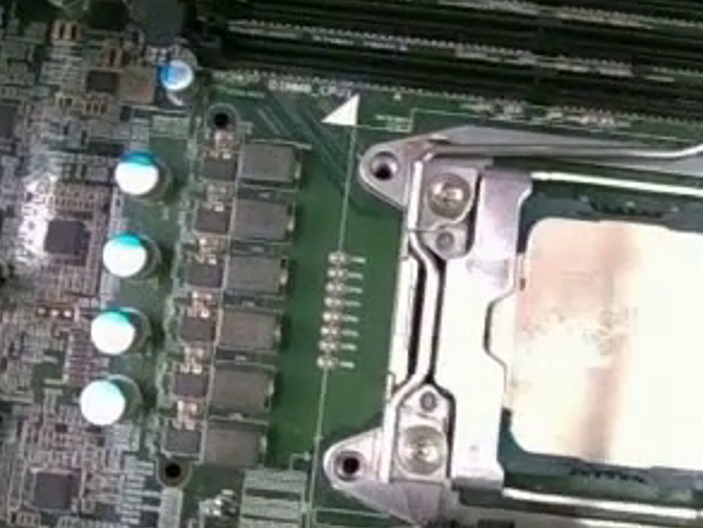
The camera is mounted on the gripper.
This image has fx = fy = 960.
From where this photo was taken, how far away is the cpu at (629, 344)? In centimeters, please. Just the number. 17.2
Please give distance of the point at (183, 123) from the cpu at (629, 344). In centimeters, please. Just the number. 9.4
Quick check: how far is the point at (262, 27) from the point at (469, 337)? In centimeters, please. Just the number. 7.2
